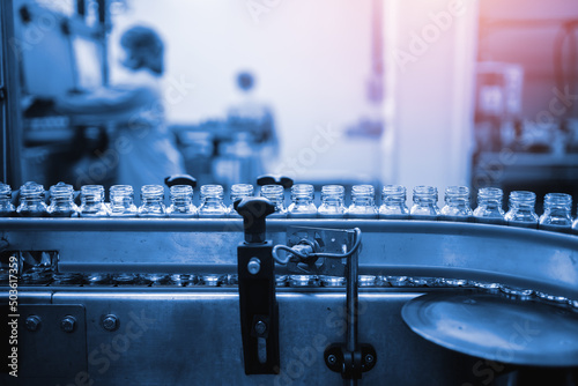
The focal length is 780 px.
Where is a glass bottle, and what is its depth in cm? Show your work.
Location: (557, 213)
Endpoints: (555, 231), (560, 193)
Apparent size = √((560 − 555)² + (231 − 193)²) = 38 px
Physical size ≈ 3.0 cm
Depth = focal length × physical size ÷ apparent size = 780 × 3.0 ÷ 38 = 61.6 cm
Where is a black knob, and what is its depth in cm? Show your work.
Location: (253, 216)
Endpoints: (252, 197), (257, 243)
Apparent size = √((257 − 252)² + (243 − 197)²) = 46 px
Physical size ≈ 3.3 cm
Depth = focal length × physical size ÷ apparent size = 780 × 3.3 ÷ 46 = 56.0 cm
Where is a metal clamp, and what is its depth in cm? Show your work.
Location: (258, 290)
Endpoints: (253, 198), (262, 373)
Apparent size = √((262 − 253)² + (373 − 198)²) = 175 px
Physical size ≈ 12.9 cm
Depth = focal length × physical size ÷ apparent size = 780 × 12.9 ÷ 175 = 57.5 cm
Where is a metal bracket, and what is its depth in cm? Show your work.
Location: (350, 359)
Endpoints: (324, 357), (376, 361)
Apparent size = √((376 − 324)² + (361 − 357)²) = 52 px
Physical size ≈ 4.2 cm
Depth = focal length × physical size ÷ apparent size = 780 × 4.2 ÷ 52 = 63.0 cm
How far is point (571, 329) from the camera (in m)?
0.543
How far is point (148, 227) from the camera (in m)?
0.640
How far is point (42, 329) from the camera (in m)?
0.638
